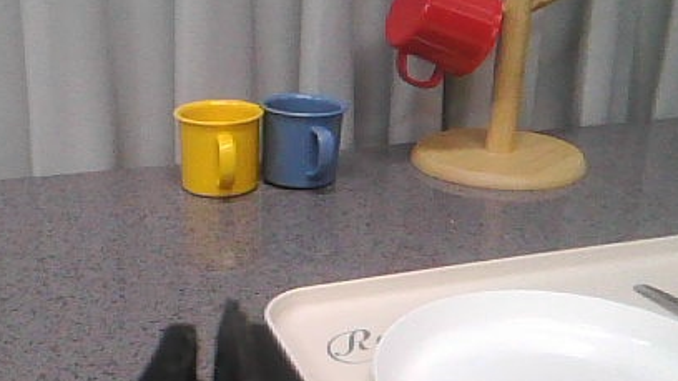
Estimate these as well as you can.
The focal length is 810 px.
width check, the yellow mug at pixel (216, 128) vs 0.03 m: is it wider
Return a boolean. true
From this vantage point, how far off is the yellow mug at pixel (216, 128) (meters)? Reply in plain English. The camera is 0.665 m from the yellow mug at pixel (216, 128).
